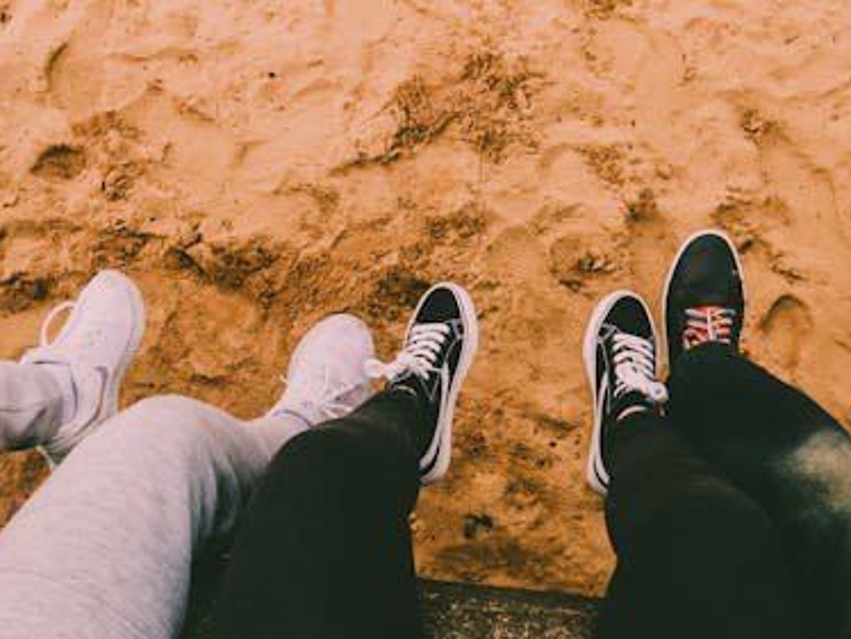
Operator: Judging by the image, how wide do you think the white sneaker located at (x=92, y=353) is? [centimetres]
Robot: ~10.7 cm
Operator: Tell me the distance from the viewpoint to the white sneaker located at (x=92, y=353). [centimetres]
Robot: ~95.0 cm
